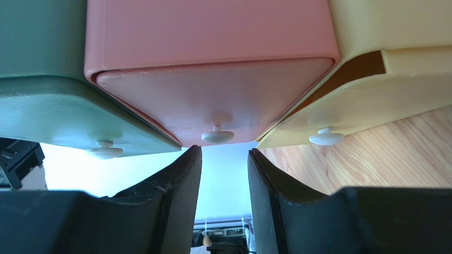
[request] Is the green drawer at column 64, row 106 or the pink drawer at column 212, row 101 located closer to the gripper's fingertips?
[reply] pink drawer
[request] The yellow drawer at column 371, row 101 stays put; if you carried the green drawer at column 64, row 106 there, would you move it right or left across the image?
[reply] right
